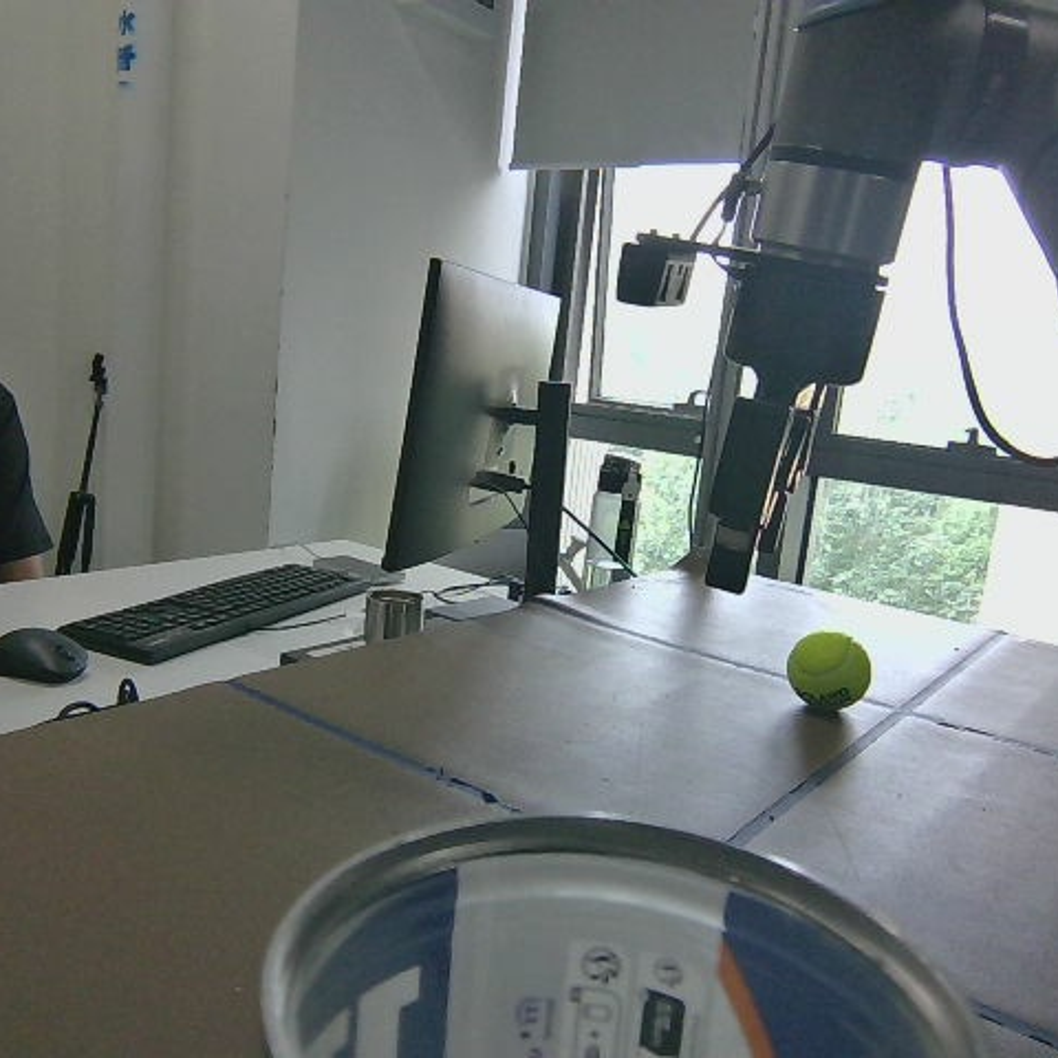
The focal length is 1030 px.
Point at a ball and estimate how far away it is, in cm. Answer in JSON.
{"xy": [829, 666], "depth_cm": 83.7}
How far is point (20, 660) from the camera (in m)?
1.027
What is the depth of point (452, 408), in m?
1.111
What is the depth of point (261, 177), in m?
2.348
